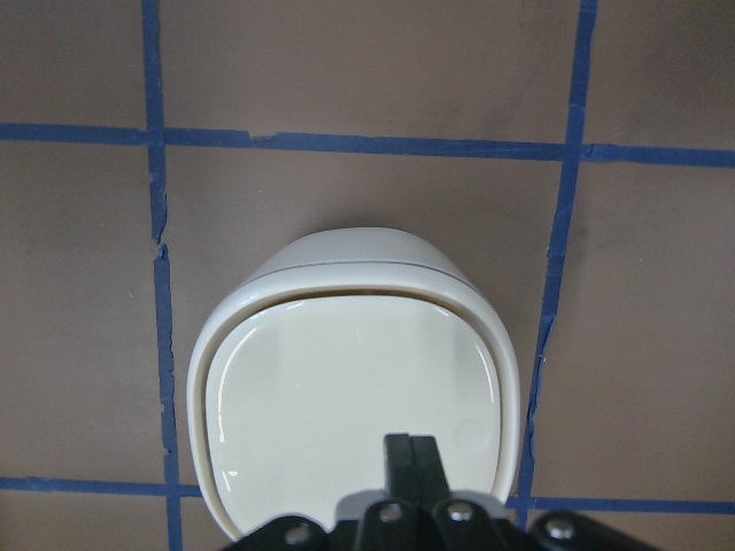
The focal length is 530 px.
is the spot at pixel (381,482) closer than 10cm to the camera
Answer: No
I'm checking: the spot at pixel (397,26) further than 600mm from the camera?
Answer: No
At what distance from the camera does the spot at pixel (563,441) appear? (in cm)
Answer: 35.7cm
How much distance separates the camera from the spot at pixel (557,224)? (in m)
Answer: 0.321m
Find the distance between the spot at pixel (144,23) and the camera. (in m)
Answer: 0.292m
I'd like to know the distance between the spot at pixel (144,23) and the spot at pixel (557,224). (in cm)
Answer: 26.3cm
